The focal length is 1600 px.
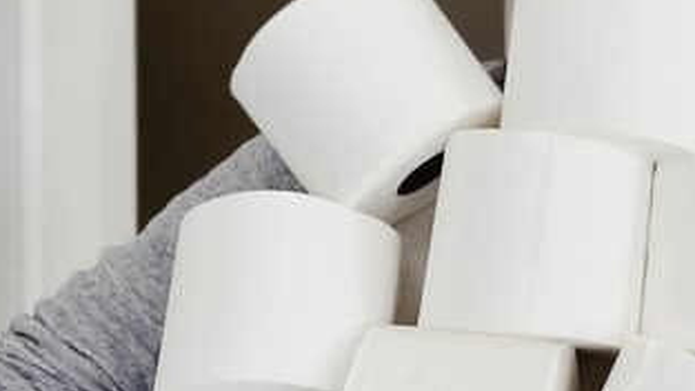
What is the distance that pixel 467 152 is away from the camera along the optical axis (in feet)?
2.51

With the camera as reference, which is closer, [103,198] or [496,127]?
[496,127]

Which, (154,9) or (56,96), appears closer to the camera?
(56,96)

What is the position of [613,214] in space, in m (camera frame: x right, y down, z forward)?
(0.12, 0.01, 0.74)

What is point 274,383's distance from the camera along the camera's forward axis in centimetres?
78

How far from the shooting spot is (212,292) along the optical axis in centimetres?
80

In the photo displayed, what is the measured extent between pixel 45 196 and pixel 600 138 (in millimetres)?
705

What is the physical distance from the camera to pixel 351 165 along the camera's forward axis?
2.70 feet

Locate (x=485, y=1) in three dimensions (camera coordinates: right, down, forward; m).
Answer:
(0.18, -0.25, 2.05)

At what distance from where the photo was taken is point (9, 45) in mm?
1307

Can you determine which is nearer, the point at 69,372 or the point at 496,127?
the point at 496,127

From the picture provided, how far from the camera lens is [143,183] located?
2085 mm

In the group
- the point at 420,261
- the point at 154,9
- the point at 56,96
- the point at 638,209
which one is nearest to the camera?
the point at 638,209

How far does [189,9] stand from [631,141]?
138cm

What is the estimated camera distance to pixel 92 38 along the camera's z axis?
1.43 m

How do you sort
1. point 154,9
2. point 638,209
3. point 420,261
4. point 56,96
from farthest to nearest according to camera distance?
1. point 154,9
2. point 56,96
3. point 420,261
4. point 638,209

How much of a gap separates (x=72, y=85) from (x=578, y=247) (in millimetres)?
760

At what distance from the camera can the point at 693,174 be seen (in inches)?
29.1

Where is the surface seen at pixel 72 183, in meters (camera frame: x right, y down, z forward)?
(-0.23, -0.01, 1.41)

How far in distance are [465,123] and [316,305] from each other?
4.9 inches

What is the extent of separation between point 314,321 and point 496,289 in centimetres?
10

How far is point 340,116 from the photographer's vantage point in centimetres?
82

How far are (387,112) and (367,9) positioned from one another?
57mm
